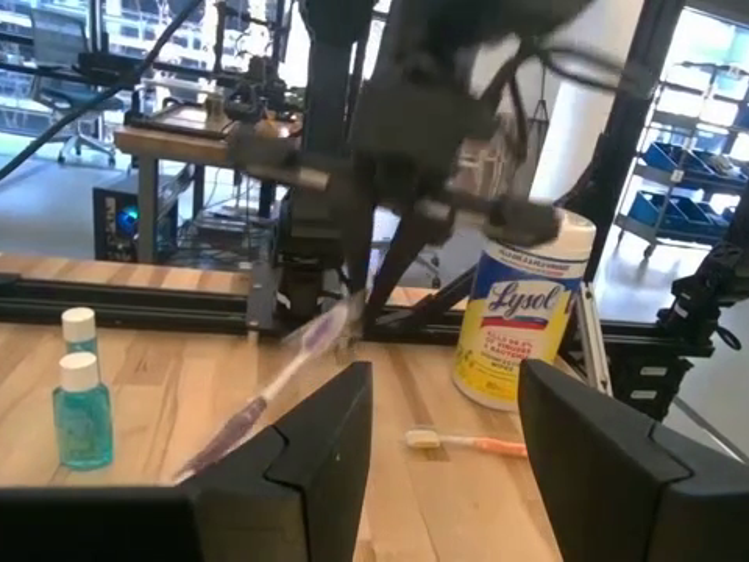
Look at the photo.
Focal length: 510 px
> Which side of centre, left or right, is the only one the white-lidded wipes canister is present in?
right
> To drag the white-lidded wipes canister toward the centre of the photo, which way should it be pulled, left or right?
left
